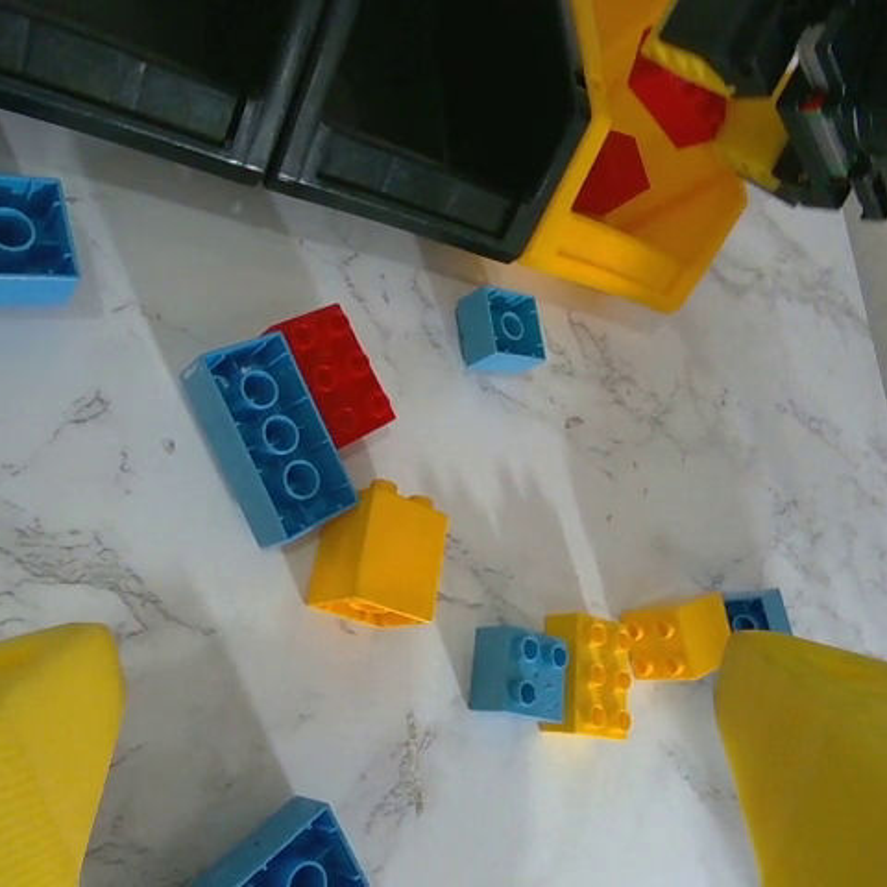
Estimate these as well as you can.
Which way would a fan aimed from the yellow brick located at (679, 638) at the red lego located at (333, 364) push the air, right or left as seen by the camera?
Left
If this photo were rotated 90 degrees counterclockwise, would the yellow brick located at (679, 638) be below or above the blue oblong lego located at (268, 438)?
Above
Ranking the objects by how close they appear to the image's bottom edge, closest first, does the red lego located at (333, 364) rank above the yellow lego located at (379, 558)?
No
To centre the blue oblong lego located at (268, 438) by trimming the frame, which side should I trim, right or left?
Right
